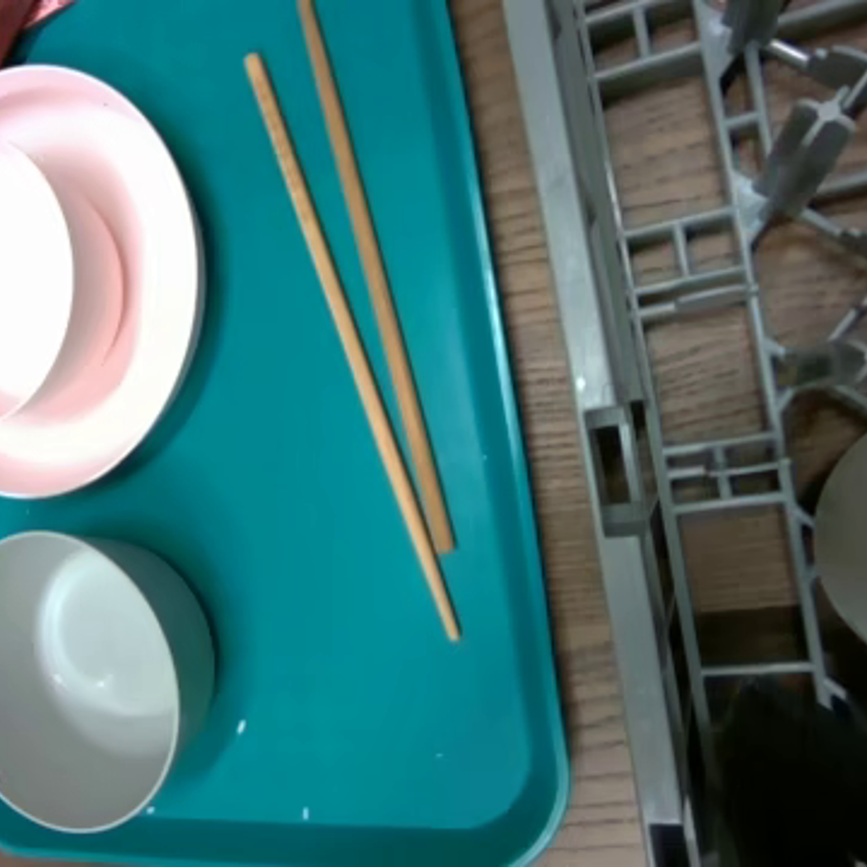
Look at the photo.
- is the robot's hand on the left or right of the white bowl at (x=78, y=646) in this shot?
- Right.
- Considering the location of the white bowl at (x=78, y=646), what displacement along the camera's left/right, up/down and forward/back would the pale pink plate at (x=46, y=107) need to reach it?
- 0.4 cm to the right / 23.6 cm down / 2.7 cm forward.
